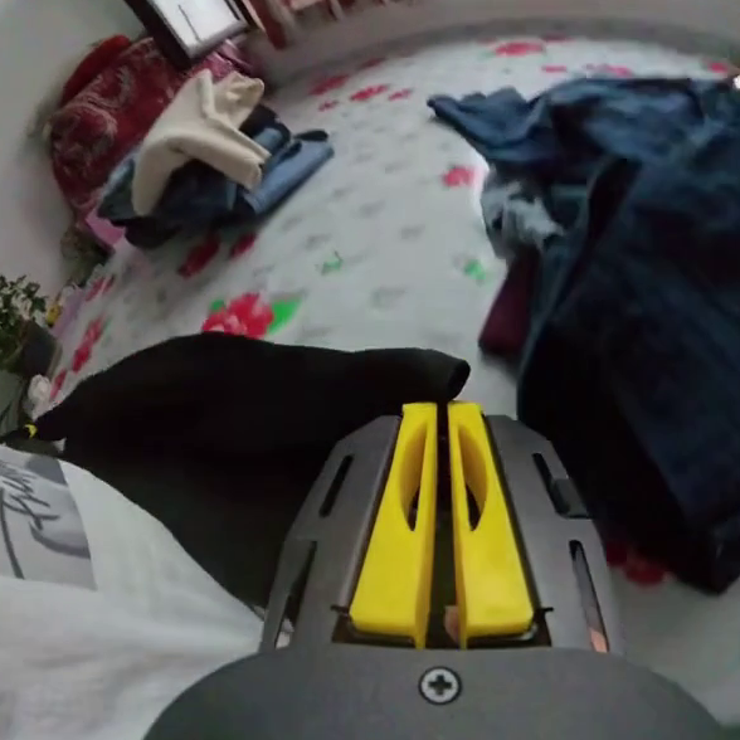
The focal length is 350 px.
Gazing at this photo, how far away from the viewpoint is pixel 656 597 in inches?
7.28

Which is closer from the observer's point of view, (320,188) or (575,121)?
(575,121)

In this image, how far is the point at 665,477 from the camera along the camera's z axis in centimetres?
14.3

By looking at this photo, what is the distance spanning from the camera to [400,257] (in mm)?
480

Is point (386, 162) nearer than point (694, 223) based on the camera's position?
No

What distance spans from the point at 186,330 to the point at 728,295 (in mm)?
749

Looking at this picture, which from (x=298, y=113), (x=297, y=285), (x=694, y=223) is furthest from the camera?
(x=298, y=113)

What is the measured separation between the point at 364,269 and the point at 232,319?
0.796 feet

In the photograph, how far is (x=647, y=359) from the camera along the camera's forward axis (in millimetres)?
171

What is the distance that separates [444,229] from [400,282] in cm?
10.8

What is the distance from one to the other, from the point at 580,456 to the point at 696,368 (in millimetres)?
97

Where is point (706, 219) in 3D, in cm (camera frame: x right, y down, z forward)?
(20.7, -10.7, 14.9)

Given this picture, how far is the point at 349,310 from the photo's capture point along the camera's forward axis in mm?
468

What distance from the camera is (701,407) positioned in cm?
13.6

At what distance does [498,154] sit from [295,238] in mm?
367

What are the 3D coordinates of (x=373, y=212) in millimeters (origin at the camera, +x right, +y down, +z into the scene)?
(-1, -261, 564)

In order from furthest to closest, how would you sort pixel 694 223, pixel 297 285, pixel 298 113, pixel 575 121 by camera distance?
pixel 298 113, pixel 297 285, pixel 575 121, pixel 694 223

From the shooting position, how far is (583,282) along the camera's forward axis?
0.681 ft

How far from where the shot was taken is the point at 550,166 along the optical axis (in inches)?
12.31

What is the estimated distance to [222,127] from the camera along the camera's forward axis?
1.800ft

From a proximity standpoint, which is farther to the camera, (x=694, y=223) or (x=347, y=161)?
(x=347, y=161)

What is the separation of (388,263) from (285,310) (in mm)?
166

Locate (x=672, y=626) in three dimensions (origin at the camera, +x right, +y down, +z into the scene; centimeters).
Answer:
(24.0, 20.4, 16.6)
